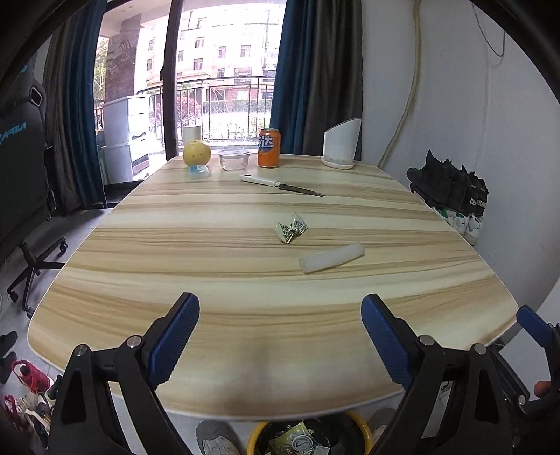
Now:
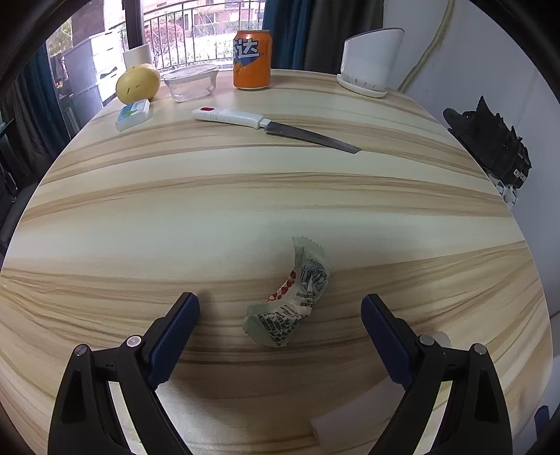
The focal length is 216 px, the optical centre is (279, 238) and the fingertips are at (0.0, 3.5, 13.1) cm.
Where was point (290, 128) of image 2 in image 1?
[291, 187]
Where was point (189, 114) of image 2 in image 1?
[235, 177]
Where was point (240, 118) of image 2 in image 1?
[265, 181]
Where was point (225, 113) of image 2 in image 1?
[257, 178]
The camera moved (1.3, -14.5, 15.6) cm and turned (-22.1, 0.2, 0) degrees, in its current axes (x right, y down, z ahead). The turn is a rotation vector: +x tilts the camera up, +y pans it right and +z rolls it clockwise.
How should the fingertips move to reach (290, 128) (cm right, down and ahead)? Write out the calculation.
Same point in image 1: (291, 187)
Lens distortion: too large to triangulate
Depth ≈ 21.6 cm
Right of the camera ≈ 1.2 cm
Down from the camera ≈ -12.1 cm
Offset = (right, down, depth) − fingertips = (1.2, -12.1, 21.6) − (0.0, 3.5, 13.1) = (1.2, -15.6, 8.5) cm
Between the fingers? no
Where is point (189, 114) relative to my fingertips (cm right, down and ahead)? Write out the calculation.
Same point in image 1: (235, 177)
Lens distortion: too large to triangulate
Depth ≈ 24.0 cm
Right of the camera ≈ -12.2 cm
Down from the camera ≈ -16.8 cm
Offset = (right, down, depth) − fingertips = (-12.2, -16.8, 24.0) − (0.0, 3.5, 13.1) = (-12.2, -20.3, 10.9) cm
Between the fingers? no
